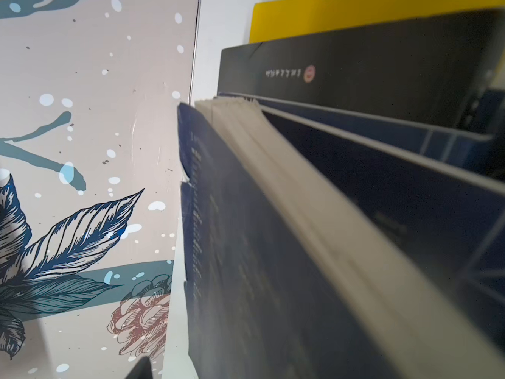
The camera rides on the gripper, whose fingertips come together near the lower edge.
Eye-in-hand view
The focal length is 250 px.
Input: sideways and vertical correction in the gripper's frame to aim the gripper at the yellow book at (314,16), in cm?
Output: 4.7 centimetres right, 12.0 centimetres up
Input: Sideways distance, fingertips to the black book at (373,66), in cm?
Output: 5.2 centimetres right
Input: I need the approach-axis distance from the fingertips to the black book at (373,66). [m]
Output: 0.042 metres
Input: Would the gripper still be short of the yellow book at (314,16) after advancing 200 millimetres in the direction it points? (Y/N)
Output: N
